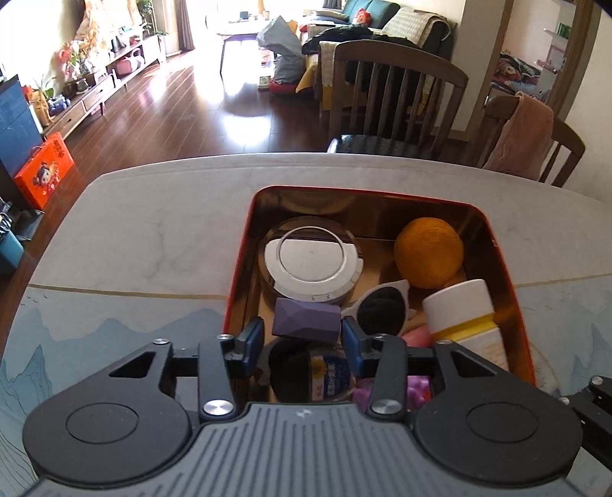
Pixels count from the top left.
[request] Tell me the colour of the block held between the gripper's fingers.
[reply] The block between the fingers is purple.
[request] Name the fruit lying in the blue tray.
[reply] The tray isn't blue; it's gold with red edges, and holds an orange.
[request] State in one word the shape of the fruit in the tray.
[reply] Round
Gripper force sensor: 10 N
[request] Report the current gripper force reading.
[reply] The gripper force sensor reads 10 N.
[request] Tell me if the pale marble-look table at (161, 237) is beyond 50 centimetres from the camera.
[reply] No
